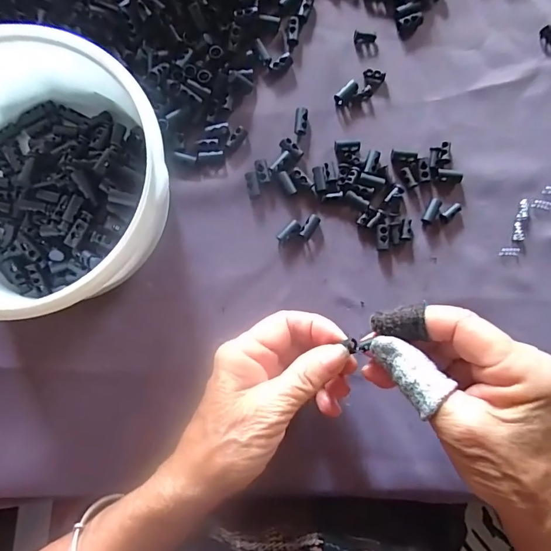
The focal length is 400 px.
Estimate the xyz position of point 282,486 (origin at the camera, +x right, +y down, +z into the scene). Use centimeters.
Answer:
(0.5, 14.4, 27.5)

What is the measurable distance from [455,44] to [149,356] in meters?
0.33

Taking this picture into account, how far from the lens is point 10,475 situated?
280 mm

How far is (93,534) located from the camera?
0.23 metres

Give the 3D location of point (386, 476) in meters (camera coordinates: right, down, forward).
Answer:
(0.076, 0.138, 0.278)

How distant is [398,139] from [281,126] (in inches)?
3.44

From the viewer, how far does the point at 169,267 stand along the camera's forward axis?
0.29m

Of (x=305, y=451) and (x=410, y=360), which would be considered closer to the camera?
(x=410, y=360)

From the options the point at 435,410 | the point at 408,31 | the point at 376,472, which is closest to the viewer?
the point at 435,410

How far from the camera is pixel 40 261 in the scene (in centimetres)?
27.2

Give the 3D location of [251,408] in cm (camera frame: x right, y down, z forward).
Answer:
(-1.3, 7.3, 22.0)

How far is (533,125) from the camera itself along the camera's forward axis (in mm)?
305

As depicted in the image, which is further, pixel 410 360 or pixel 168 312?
pixel 168 312

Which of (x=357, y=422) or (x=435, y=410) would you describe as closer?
(x=435, y=410)

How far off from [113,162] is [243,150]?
3.65 inches

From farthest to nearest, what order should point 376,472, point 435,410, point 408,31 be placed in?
1. point 408,31
2. point 376,472
3. point 435,410

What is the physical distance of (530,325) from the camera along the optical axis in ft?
0.97

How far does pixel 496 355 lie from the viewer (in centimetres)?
19.1

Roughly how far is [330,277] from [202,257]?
94 mm

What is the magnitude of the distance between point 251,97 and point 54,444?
0.29 meters

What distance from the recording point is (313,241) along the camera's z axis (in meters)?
0.30

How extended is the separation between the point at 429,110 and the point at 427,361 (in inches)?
7.81

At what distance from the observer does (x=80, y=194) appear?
26.5cm
